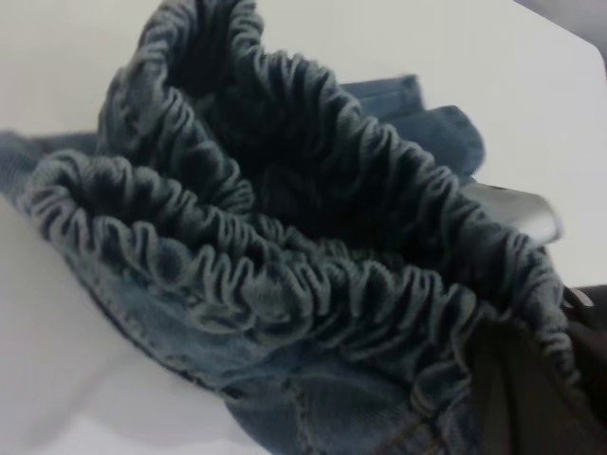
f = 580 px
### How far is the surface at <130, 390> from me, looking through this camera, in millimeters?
Roughly 268 millimeters

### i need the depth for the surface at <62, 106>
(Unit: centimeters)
Roughly 26.1 centimeters

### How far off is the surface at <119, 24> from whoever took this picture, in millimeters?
Roughly 281 millimeters

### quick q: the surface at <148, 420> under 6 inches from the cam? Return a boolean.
False

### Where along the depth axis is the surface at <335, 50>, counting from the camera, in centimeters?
Roughly 37.6 centimeters

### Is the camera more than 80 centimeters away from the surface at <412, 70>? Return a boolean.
False

